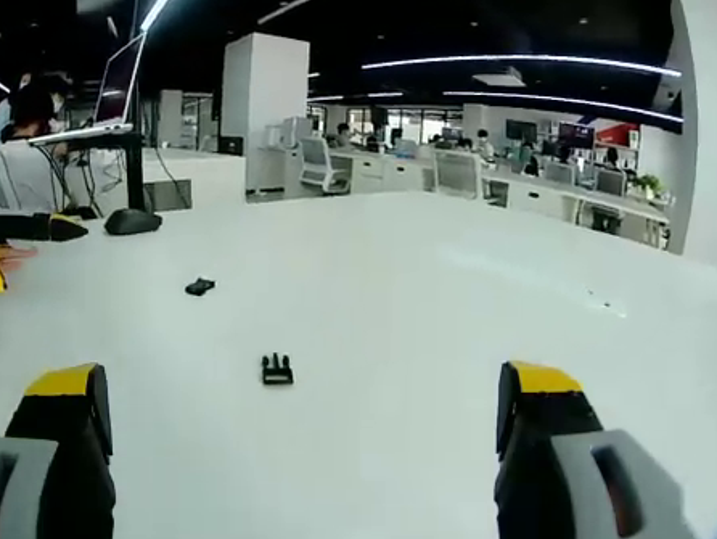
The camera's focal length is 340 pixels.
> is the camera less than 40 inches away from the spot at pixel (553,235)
yes
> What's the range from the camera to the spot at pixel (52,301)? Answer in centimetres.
23.0 centimetres
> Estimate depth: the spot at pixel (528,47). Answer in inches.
144.2 inches
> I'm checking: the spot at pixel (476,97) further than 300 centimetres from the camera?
yes
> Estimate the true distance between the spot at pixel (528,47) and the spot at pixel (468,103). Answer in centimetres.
148.9 centimetres
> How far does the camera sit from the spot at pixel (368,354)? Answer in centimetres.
25.3 centimetres
